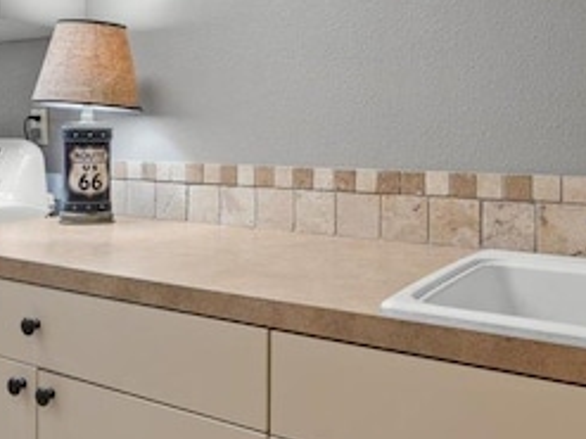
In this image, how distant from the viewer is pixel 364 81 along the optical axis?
1577mm

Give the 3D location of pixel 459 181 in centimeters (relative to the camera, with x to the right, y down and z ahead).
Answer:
(33, -9, 150)

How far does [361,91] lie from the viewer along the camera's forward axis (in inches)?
62.3

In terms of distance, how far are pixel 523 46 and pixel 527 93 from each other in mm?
95

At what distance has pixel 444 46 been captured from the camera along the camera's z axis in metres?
1.49

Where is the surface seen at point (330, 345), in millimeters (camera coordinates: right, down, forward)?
(44, 162, 960)

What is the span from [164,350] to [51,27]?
1198 mm

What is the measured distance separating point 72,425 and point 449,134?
3.08 ft

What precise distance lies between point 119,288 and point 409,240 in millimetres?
688

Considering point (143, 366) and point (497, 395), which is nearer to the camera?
point (497, 395)

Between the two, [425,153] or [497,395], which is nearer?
[497,395]

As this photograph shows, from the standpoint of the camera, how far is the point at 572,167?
55.6 inches

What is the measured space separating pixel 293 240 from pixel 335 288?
1.59 ft

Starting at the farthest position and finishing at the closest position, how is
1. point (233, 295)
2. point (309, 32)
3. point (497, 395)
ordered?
point (309, 32)
point (233, 295)
point (497, 395)

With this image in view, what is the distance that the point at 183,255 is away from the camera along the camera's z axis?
132 cm

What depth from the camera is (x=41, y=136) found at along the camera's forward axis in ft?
6.56

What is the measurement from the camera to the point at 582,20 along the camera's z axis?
4.50 feet

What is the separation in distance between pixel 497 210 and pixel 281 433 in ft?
2.31

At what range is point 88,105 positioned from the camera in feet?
5.44

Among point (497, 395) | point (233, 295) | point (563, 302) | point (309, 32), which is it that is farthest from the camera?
point (309, 32)

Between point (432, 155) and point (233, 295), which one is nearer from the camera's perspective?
point (233, 295)

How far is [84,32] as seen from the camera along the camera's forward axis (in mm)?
1667

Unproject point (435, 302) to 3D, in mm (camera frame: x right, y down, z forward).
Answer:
(198, 115, 1068)
